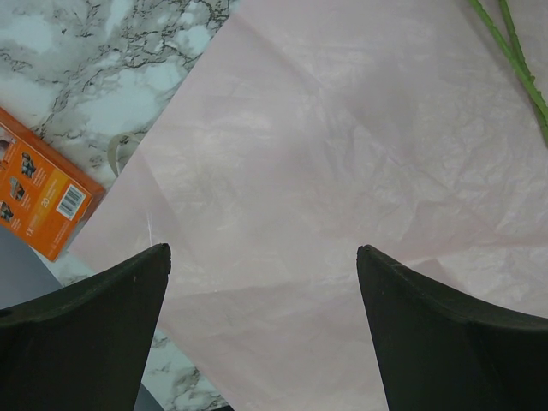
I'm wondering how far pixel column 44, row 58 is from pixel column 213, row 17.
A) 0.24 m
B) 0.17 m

B

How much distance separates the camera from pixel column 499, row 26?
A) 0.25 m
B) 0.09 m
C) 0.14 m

A

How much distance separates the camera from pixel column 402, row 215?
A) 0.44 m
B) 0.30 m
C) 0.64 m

B

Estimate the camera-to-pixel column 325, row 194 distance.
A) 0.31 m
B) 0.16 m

A

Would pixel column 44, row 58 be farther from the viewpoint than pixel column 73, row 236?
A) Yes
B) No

B

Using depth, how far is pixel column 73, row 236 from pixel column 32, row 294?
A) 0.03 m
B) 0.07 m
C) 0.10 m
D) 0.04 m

C

